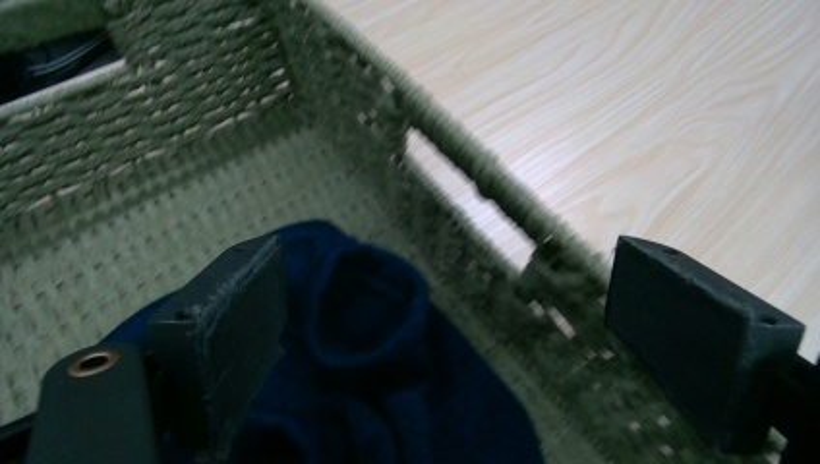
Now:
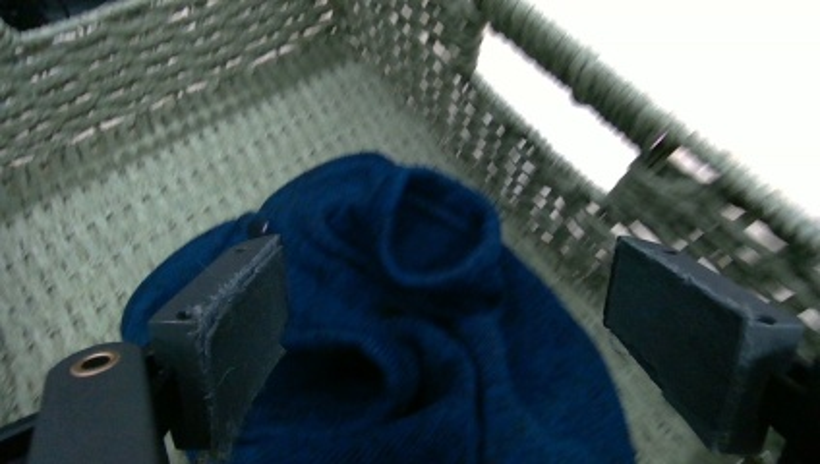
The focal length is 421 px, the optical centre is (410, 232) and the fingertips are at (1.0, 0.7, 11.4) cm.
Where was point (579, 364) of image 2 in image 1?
[506, 432]
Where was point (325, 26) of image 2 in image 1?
[282, 93]
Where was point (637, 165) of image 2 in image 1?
[535, 256]
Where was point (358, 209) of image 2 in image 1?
[298, 283]
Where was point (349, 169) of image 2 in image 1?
[295, 238]
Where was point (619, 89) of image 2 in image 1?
[512, 192]
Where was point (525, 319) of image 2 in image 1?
[456, 389]
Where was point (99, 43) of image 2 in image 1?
[56, 120]
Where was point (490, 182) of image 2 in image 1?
[430, 248]
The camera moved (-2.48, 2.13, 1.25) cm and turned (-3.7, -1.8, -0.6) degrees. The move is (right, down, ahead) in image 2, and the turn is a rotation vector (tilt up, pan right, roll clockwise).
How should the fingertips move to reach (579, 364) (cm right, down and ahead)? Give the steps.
In image 1: (506, 432)
Lens distortion: small
Corrected for the turn = (506, 432) rotated by (3.7, 1.8, 0.6) degrees = (515, 402)
Parallax in x = 515 − 579 = -64 px
Pixels from centre = 515 − 410 = 105 px
Depth = (focal length × move right − pixels from centre × move ahead) ÷ parallax = (421 × (-2.48) − 105 × 1.25) ÷ (-64) = (-1044.08 − 131.25) ÷ (-64) = -1175.33 ÷ (-64) = 18.4 cm
Right of the camera = (x − centre x) × depth ÷ focal length = (579 − 410) × 18.4 ÷ 421 = 7.4 cm
Down from the camera = (y − centre y) × depth ÷ focal length = (364 − 232) × 18.4 ÷ 421 = 5.8 cm
Offset = (right, down, depth) − fingertips = (7.4, 5.8, 18.4) − (1.0, 0.7, 11.4) = (6.4, 5.1, 7.0) cm
Between the fingers? no
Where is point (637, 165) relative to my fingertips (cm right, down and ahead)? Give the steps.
In image 1: (535, 256)
Lens distortion: small
Corrected for the turn = (535, 256) rotated by (3.7, 1.8, 0.6) degrees = (549, 230)
Parallax in x = 549 − 637 = -88 px
Pixels from centre = 549 − 410 = 139 px
Depth = (focal length × move right − pixels from centre × move ahead) ÷ parallax = (421 × (-2.48) − 139 × 1.25) ÷ (-88) = (-1044.08 − 173.75) ÷ (-88) = -1217.83 ÷ (-88) = 13.8 cm
Right of the camera = (x − centre x) × depth ÷ focal length = (637 − 410) × 13.8 ÷ 421 = 7.4 cm
Down from the camera = (y − centre y) × depth ÷ focal length = (165 − 232) × 13.8 ÷ 421 = -2.2 cm
Offset = (right, down, depth) − fingertips = (7.4, -2.2, 13.8) − (1.0, 0.7, 11.4) = (6.4, -2.9, 2.4) cm
Between the fingers? no
